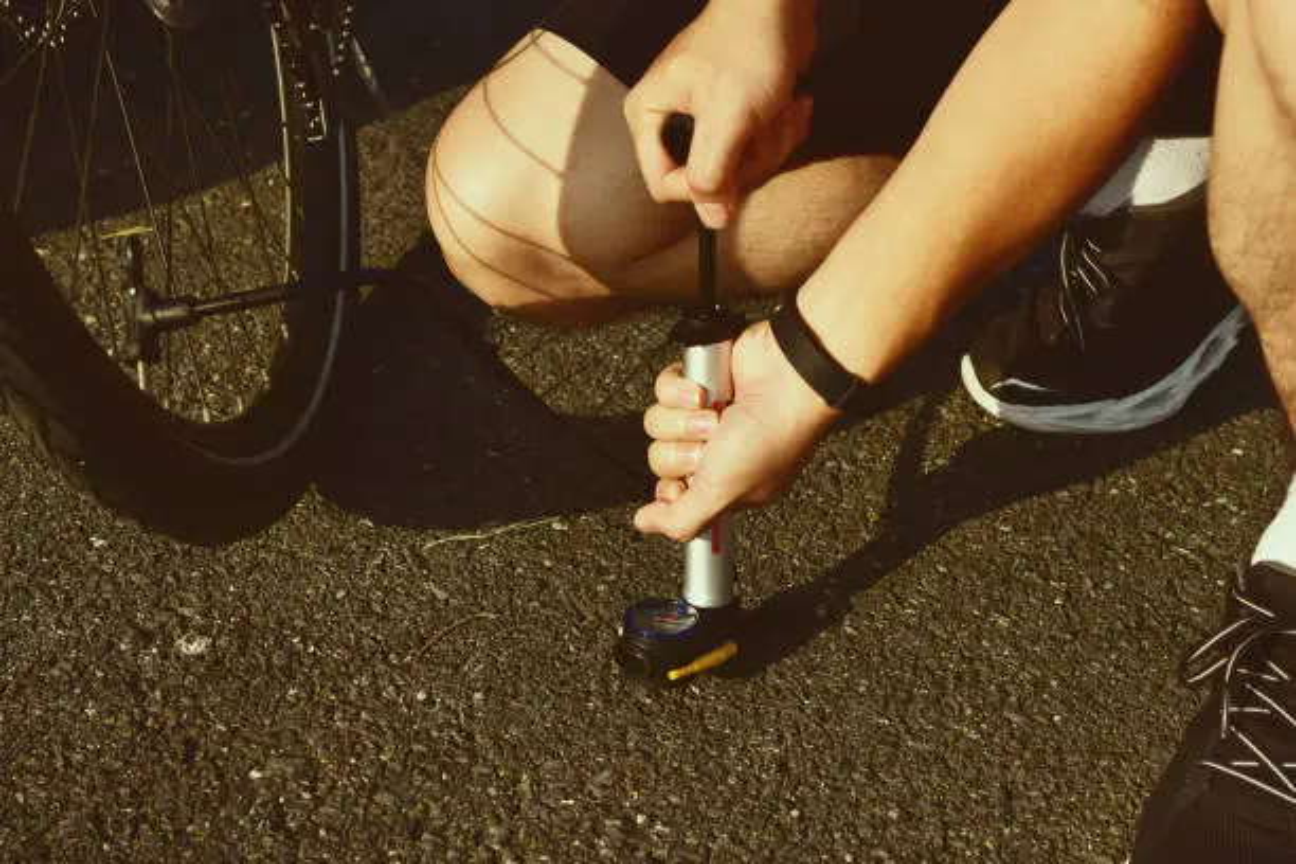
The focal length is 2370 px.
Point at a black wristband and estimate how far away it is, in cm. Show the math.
Location: (814, 358)
Endpoints: (776, 310), (852, 405)
Apparent size = √((852 − 776)² + (405 − 310)²) = 122 px
Physical size ≈ 7.1 cm
Depth = focal length × physical size ÷ apparent size = 2370 × 7.1 ÷ 122 = 137.9 cm
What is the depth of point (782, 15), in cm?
142.7
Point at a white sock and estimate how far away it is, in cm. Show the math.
Location: (1155, 174)
Endpoints: (1081, 210), (1210, 147)
Apparent size = √((1210 − 1081)² + (210 − 147)²) = 144 px
Physical size ≈ 10.2 cm
Depth = focal length × physical size ÷ apparent size = 2370 × 10.2 ÷ 144 = 167.9 cm
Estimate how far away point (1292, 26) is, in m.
1.25
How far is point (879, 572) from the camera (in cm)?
167.4
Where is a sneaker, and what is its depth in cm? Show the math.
Location: (1110, 327)
Endpoints: (992, 414), (1210, 255)
Apparent size = √((1210 − 992)² + (414 − 255)²) = 270 px
Physical size ≈ 20.0 cm
Depth = focal length × physical size ÷ apparent size = 2370 × 20.0 ÷ 270 = 175.6 cm
